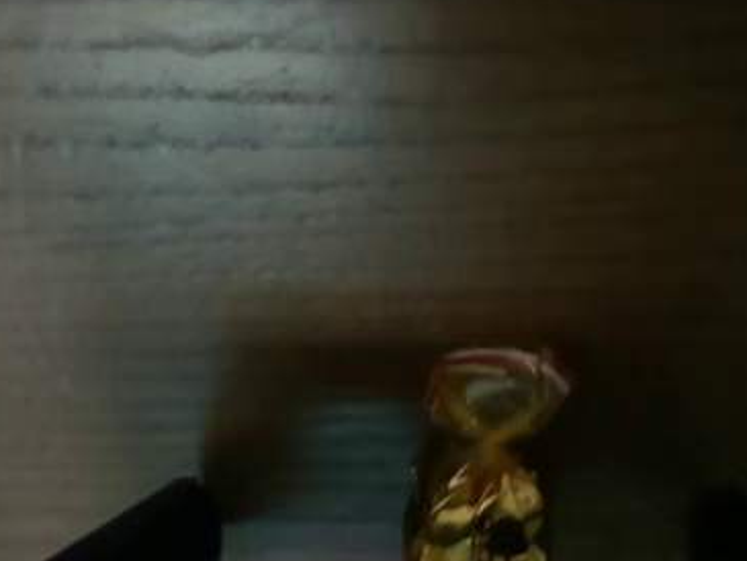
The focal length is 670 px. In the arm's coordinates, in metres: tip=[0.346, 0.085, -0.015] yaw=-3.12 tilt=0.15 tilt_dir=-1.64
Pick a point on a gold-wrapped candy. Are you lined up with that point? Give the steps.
Gold-wrapped candy: at (484, 500)
Where the gripper would land: (465, 486)
Error right in the picture: about 0.002 m
Error up in the picture: about 0.008 m, after correcting for the viewing angle (in raw pixels, the point is below the landing spot)
Picture right, in the arm's axes = (cos(yaw), sin(yaw)) = (cos(-3.12), sin(-3.12)) = (-1.000, -0.022)
Picture up, in the arm's axes = (-sin(yaw), cos(yaw)) = (0.022, -1.000)
Move = error right * picture right + error up * picture up = 0.002 * (-1.000, -0.022) + 0.008 * (0.022, -1.000) = (-0.002, -0.008) m
New position = tip + move = (0.346, 0.085) + (-0.002, -0.008) = (0.344, 0.077) m
Distance to move = sqrt((-0.002)^2 + (-0.008)^2) = 0.008 m
Lined up (within 0.02 m)? 0.008 < 0.02, so yes
